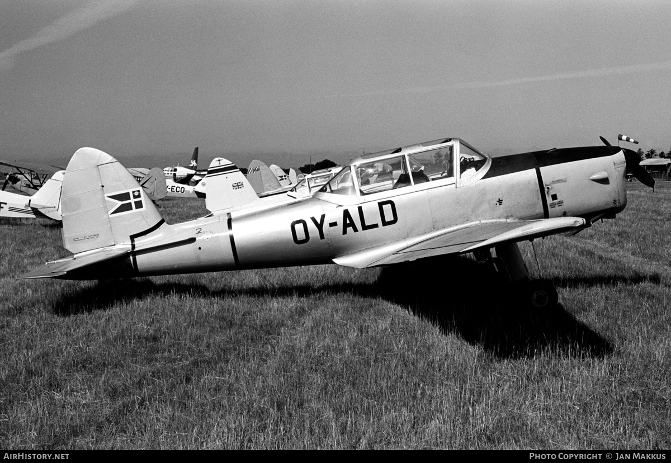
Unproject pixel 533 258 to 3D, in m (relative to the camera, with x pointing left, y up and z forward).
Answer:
(-3.87, -0.52, 8.76)

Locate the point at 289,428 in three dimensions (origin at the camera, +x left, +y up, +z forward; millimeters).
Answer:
(328, -1403, 3184)

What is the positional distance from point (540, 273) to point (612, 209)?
5.19 feet

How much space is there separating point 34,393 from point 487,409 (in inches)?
146

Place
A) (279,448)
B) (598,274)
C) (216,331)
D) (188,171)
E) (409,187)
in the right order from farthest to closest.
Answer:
(188,171) → (598,274) → (409,187) → (216,331) → (279,448)

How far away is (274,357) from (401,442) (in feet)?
5.68

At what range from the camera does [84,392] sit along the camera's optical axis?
12.4 ft

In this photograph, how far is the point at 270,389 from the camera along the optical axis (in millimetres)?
3723

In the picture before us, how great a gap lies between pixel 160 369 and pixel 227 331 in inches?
40.6

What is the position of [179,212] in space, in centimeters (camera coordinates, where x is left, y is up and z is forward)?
(725, 87, 2083)

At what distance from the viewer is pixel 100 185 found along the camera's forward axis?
6.39 m

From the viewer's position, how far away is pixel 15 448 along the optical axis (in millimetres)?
3066

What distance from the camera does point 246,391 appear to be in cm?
368

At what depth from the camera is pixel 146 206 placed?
649cm

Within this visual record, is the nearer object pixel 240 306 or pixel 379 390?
pixel 379 390

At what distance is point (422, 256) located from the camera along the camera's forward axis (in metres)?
4.79

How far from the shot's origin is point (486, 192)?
5957 millimetres

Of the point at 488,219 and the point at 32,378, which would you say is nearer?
the point at 32,378

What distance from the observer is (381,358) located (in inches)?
170

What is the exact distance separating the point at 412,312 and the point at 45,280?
6255 millimetres

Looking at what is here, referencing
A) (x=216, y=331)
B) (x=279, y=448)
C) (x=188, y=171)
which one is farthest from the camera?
(x=188, y=171)

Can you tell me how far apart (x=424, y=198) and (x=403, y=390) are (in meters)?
2.96
